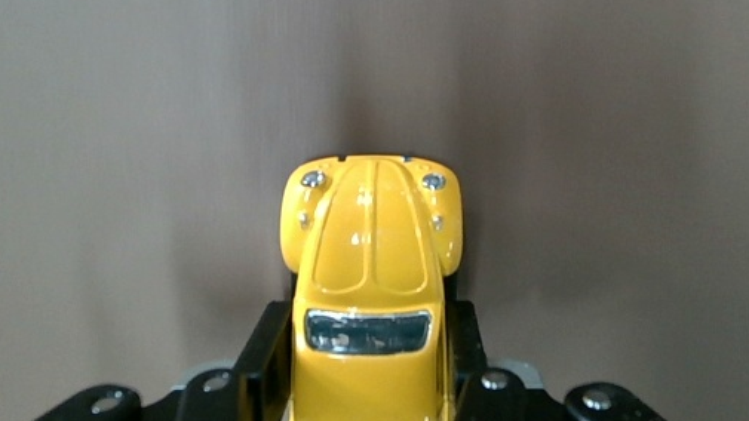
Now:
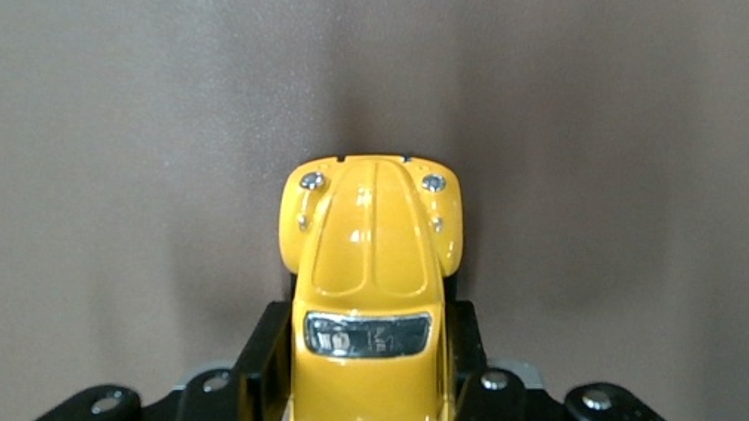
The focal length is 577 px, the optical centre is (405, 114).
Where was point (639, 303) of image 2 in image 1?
out of view
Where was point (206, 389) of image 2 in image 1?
on the gripper
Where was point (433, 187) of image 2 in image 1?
moved
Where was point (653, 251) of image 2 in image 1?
out of view
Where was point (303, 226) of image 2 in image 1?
moved
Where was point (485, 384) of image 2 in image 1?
on the gripper
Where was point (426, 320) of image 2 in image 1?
moved
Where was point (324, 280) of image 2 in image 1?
moved
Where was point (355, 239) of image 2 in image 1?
moved
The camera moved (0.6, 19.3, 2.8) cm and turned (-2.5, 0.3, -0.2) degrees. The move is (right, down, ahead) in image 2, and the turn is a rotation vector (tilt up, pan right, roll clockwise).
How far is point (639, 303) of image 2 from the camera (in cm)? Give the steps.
Match in image 1: out of view, so can't triangulate
Depth by eye ≈ 16.6 cm
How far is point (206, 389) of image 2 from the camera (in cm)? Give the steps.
Match in image 1: it moves with the camera, so can't triangulate
Depth by eye ≈ 11.4 cm
